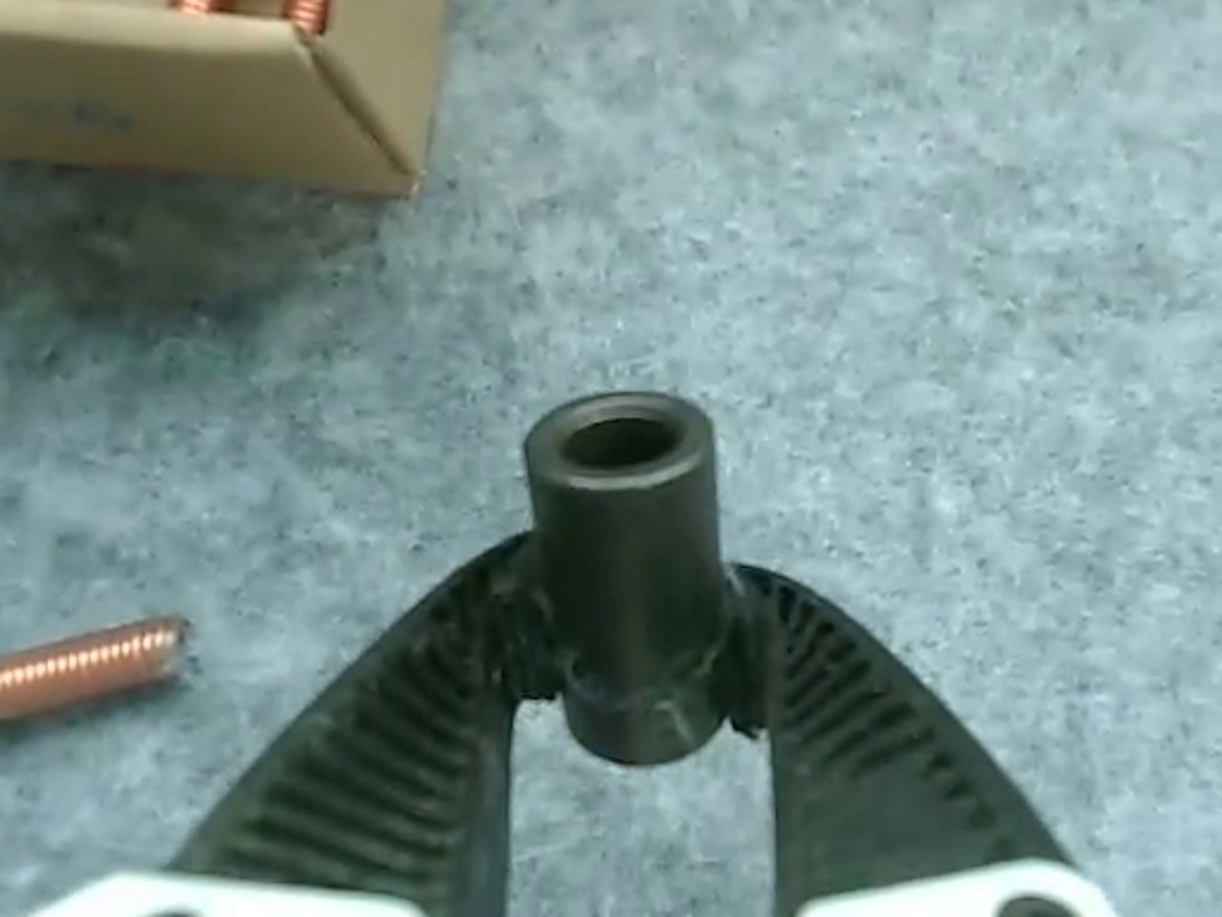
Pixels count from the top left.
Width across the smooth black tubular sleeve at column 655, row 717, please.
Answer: approximately 1.8 centimetres
